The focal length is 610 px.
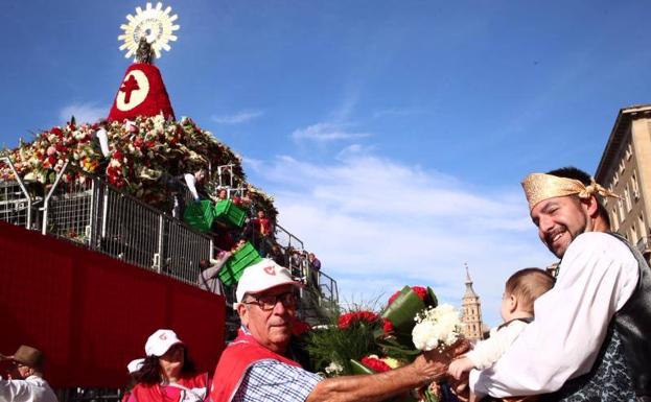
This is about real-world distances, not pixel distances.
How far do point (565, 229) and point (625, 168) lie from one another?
161 feet

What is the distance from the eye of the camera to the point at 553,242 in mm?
2740

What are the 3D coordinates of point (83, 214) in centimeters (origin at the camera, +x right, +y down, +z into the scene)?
(-342, 19, 863)

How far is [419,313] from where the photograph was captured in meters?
2.91

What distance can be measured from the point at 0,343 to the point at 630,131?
1814 inches

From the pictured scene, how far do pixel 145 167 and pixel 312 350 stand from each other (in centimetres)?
875

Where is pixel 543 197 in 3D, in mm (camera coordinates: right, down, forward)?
(1010, -14, 2828)

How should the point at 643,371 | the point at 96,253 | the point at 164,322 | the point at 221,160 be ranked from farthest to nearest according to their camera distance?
1. the point at 221,160
2. the point at 164,322
3. the point at 96,253
4. the point at 643,371

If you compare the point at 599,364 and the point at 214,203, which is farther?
the point at 214,203

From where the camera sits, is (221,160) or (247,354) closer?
(247,354)

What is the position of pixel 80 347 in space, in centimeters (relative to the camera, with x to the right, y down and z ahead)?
(-279, 167, 698)

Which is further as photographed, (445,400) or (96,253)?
(96,253)

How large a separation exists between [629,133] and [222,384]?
47.5 meters

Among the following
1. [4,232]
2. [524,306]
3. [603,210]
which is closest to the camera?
[603,210]

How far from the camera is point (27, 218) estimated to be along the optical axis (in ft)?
24.4

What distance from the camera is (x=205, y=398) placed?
5.49m

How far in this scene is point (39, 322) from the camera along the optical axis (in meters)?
6.29

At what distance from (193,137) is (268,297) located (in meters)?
13.2

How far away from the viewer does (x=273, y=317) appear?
10.4 feet

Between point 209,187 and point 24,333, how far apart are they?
31.0ft

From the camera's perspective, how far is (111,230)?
29.3 feet

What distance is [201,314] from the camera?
1012 centimetres

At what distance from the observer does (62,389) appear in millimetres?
7344
